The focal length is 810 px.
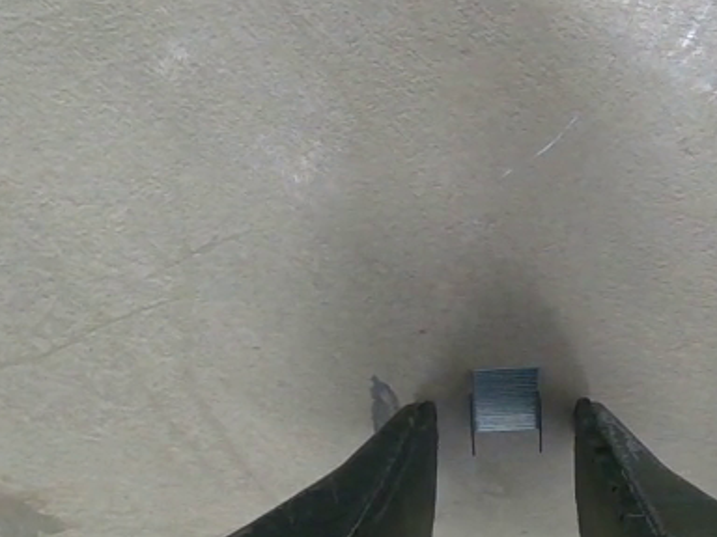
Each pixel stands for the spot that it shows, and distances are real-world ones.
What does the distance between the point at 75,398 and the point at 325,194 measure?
0.06m

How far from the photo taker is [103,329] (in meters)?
0.15

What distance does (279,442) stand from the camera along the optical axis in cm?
15.6

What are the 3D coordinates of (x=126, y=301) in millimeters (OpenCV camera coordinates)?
(-39, 6, 147)

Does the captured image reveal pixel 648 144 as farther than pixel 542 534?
No

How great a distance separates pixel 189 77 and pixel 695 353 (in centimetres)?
9.5

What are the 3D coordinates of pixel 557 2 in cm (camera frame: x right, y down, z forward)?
(2.9, -3.9, 11.7)

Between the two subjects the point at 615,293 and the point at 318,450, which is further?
the point at 318,450

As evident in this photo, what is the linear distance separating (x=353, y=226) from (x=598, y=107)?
1.71 inches

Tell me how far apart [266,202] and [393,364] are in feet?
0.12

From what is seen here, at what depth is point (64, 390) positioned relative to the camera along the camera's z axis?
0.16m

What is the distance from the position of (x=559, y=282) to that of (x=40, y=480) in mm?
106

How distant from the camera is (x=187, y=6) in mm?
125

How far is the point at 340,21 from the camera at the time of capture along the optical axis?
12.3 cm

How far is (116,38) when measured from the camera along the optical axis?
129 mm

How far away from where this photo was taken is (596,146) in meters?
0.12

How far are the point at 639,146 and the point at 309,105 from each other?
5.2 cm

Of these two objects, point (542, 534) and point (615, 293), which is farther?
point (542, 534)

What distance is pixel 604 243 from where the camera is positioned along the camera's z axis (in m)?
0.13

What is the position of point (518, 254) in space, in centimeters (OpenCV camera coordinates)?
(2.7, -0.2, 13.4)

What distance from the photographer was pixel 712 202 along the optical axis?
0.13 meters
